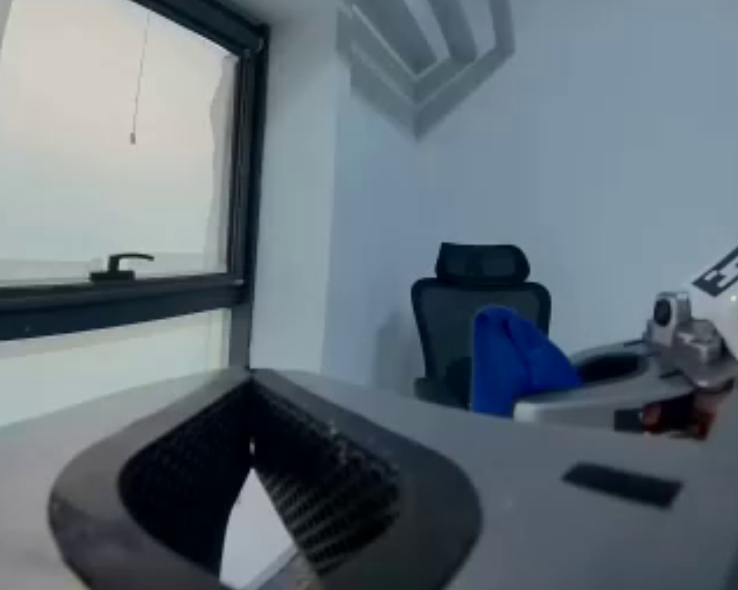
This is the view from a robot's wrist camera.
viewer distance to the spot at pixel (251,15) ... 0.849 m
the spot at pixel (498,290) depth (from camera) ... 1.385 m
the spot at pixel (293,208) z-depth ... 0.993 m
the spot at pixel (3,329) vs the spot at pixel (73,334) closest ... the spot at pixel (3,329)
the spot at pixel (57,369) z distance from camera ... 0.605 m
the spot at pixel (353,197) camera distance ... 1.058 m
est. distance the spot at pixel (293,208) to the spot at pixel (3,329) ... 0.790 m
